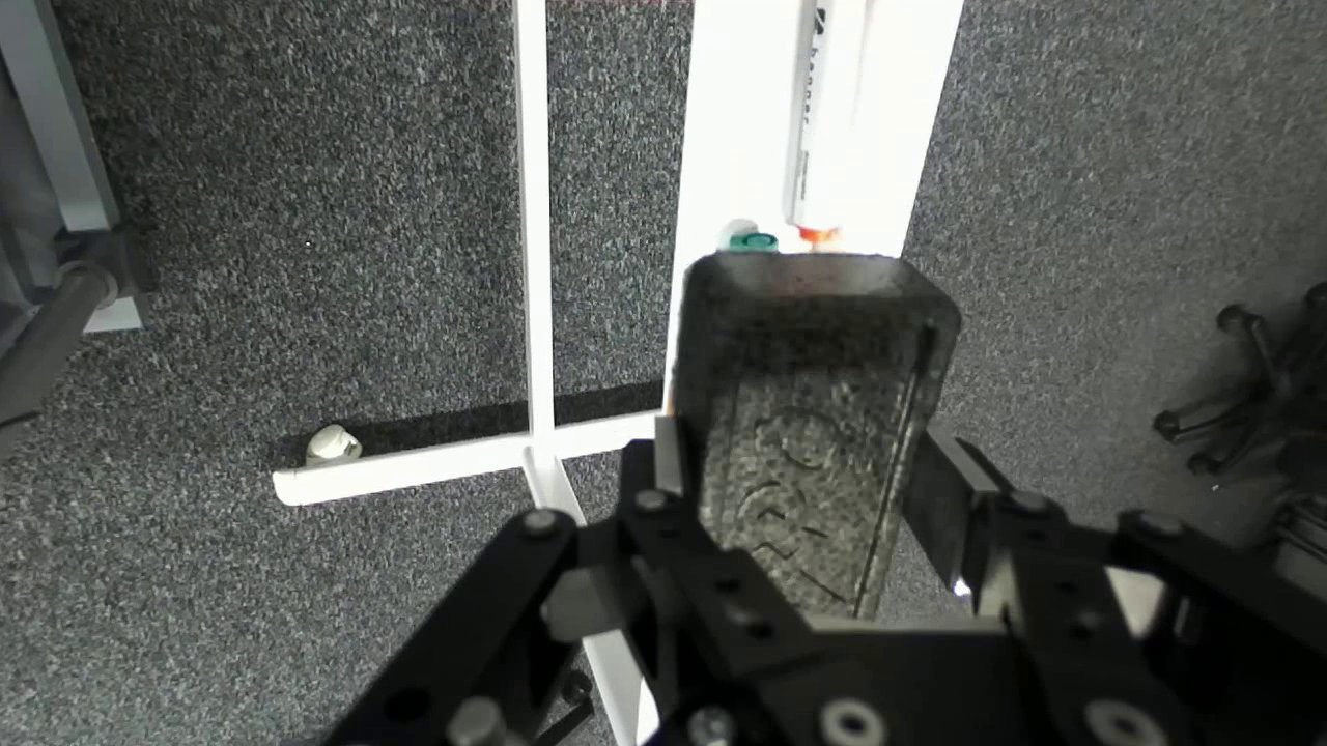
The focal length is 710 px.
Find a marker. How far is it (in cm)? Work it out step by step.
Position in the image: (826, 81)
Endpoints: (791, 120), (851, 126)
Apparent size = √((851 − 791)² + (126 − 120)²) = 60 px
True size ≈ 2.2 cm
Depth = focal length × true size ÷ apparent size = 710 × 2.2 ÷ 60 = 26.0 cm
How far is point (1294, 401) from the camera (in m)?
1.977
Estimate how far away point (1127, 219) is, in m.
1.540
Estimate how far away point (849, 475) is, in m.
0.146
